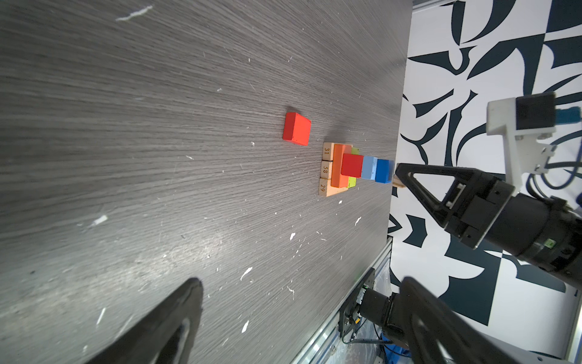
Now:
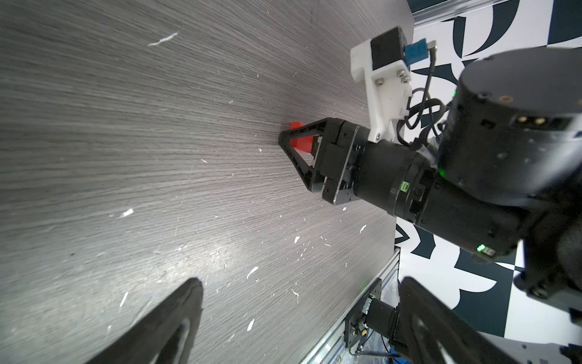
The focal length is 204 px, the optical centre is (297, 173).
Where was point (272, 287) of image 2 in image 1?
[267, 287]
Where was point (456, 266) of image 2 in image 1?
[446, 254]
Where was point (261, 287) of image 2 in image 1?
[255, 287]
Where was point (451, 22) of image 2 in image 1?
[450, 6]
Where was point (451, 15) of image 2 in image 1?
[449, 0]
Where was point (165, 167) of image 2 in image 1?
[143, 166]
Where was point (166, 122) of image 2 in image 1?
[143, 113]
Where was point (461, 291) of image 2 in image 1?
[450, 278]
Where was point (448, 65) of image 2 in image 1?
[446, 53]
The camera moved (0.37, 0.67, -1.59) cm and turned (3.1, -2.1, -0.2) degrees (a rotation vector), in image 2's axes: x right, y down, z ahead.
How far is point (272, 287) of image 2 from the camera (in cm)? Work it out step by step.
In image 1: (267, 287)
Lens distortion: small, but non-square pixels can throw off triangulation
Estimated depth: about 25.1 cm
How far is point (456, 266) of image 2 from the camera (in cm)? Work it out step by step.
In image 1: (446, 254)
Lens distortion: small, but non-square pixels can throw off triangulation
Estimated depth: about 63.1 cm
